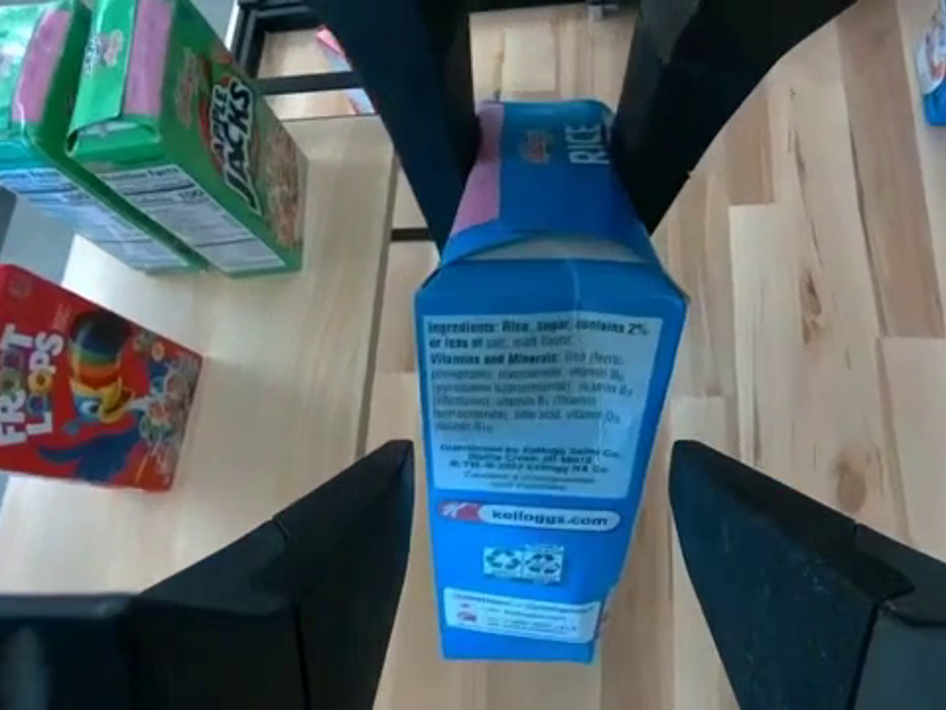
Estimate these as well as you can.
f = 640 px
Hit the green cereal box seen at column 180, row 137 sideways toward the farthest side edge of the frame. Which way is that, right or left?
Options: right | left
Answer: right
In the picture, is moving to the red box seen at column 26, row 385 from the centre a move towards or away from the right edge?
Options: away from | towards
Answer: away from
